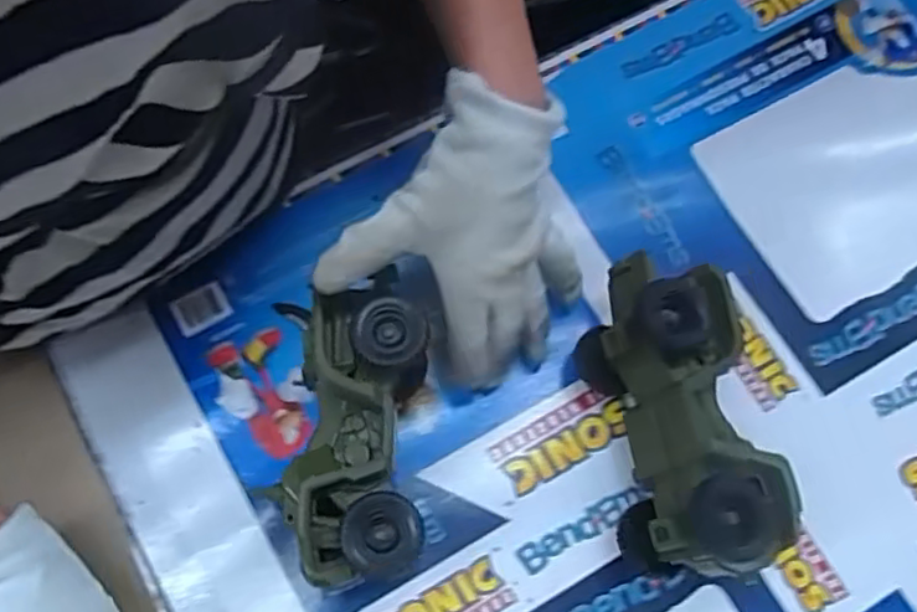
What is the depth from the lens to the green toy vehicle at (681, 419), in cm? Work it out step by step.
Edge pixels: (643, 253), (721, 578)
Actual size across the line of sight ≈ 19.9 cm
Apparent size = √((721 − 643)² + (578 − 253)²) = 334 px
Focal length ≈ 790 px
Depth = focal length × actual size ÷ apparent size = 790 × 19.9 ÷ 334 = 47.1 cm
